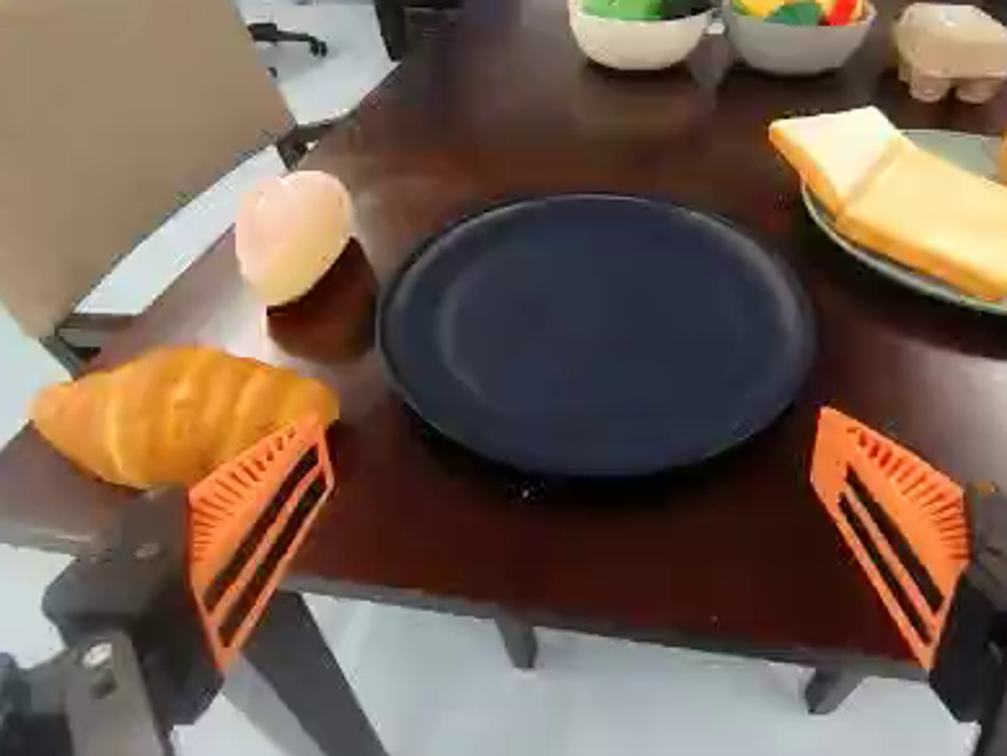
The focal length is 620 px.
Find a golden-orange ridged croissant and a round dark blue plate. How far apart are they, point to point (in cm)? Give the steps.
Golden-orange ridged croissant: pixel (164, 418), depth ≈ 27.5 cm
Round dark blue plate: pixel (588, 332), depth ≈ 36.7 cm
Difference in the image plane ≈ 19.5 cm
Depth difference = 36.7 - 27.5 = 9.2 cm
Distance = √(difference in the image plane² + depth difference²) = √(19.5² + 9.2²) = 21.6 cm
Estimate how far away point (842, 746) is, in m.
0.810
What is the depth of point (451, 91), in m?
0.664
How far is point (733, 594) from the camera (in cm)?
25.3
